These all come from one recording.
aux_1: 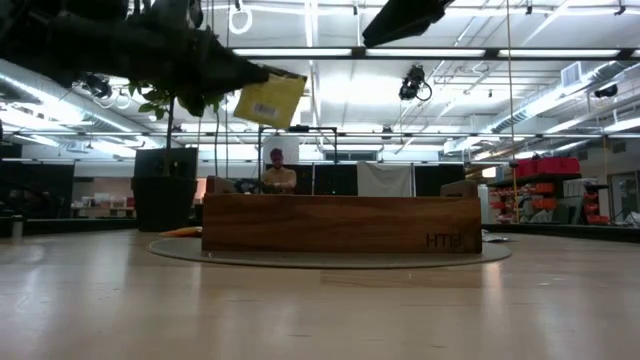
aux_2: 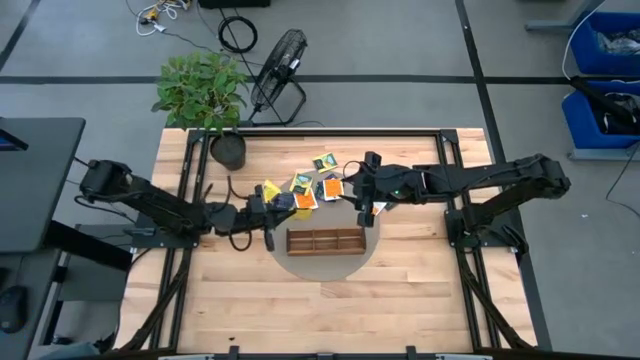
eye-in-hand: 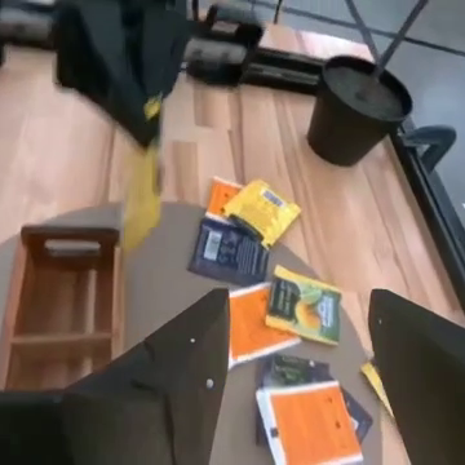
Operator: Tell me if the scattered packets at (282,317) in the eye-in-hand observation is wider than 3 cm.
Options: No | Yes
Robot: Yes
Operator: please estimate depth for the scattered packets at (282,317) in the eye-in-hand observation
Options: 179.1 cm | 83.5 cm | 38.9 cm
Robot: 38.9 cm
